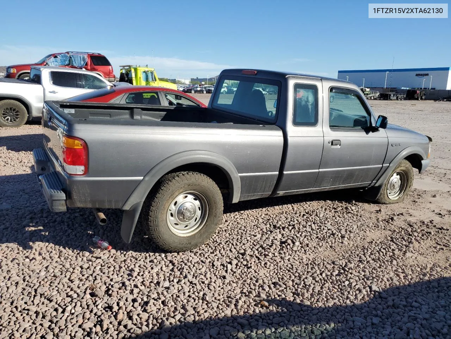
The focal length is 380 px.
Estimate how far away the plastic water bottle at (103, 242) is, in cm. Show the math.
Endpoints: (92, 238), (111, 249)
Actual size ≈ 22.1 cm
Apparent size = √((111 - 92)² + (249 - 238)²) = 22 px
Distance = focal length · actual size / apparent size = 380 · 22.1 / 22 = 381.7 cm
